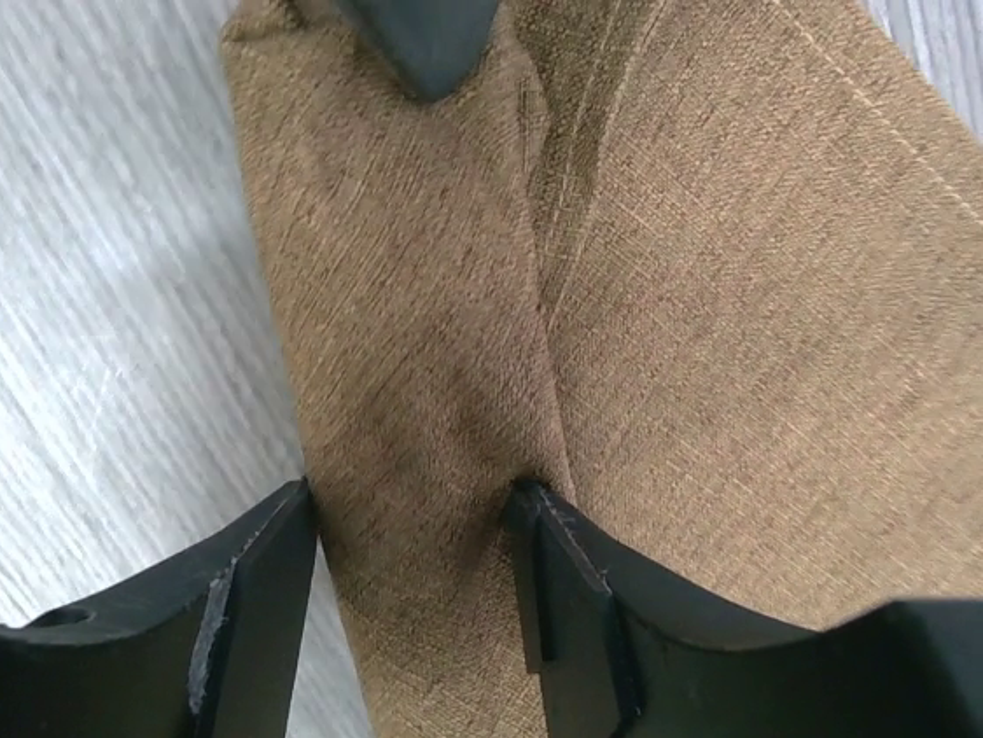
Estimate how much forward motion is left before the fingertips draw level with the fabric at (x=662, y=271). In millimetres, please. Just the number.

42

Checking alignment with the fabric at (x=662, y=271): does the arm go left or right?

right

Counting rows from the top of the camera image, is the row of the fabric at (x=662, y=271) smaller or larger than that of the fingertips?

smaller

